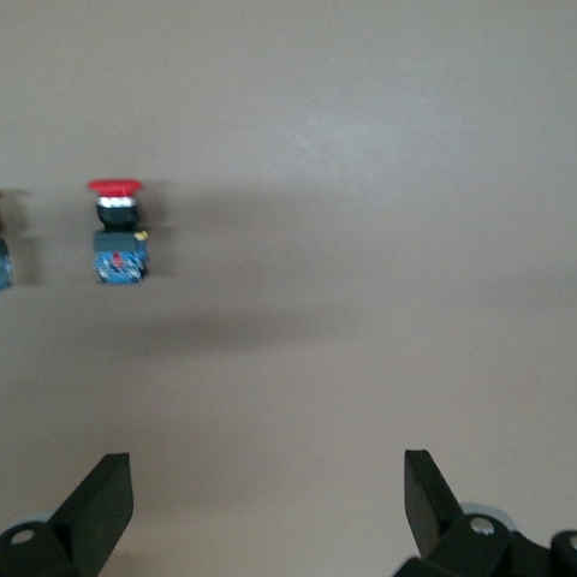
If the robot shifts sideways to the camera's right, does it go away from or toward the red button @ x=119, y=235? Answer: Away from.
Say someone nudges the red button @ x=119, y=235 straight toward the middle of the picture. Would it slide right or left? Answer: Right.
